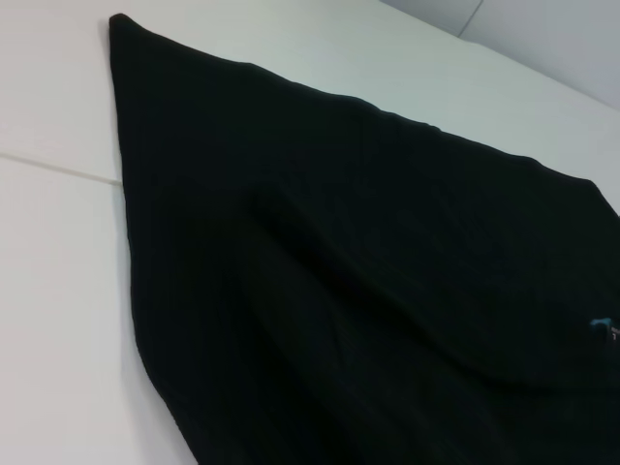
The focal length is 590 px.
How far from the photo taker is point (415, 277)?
0.35 m

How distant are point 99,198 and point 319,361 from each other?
0.13 m

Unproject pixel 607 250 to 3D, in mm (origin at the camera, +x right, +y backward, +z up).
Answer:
(266, -520, -13)

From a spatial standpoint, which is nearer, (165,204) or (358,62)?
(165,204)

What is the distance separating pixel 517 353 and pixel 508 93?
50.8 cm

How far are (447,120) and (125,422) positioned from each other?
465mm

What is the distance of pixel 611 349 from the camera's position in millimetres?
396

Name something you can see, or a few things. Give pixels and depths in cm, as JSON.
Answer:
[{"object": "shirt", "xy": [368, 290], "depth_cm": 31.9}, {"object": "label", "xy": [602, 325], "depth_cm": 41.3}]

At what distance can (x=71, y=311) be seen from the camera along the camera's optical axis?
0.743 ft

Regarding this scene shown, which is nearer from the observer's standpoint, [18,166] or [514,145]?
[18,166]

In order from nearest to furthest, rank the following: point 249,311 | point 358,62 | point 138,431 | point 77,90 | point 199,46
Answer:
point 138,431, point 249,311, point 77,90, point 199,46, point 358,62

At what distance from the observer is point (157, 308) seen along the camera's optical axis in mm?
244

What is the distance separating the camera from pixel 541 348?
0.36 meters

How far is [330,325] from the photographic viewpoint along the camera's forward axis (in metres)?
0.28

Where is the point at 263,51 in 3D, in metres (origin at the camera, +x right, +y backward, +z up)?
(-0.033, -0.497, 0.154)

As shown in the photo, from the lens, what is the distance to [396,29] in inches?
29.27

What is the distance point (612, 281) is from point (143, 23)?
41.4cm

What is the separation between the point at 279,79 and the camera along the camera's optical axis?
0.46 meters
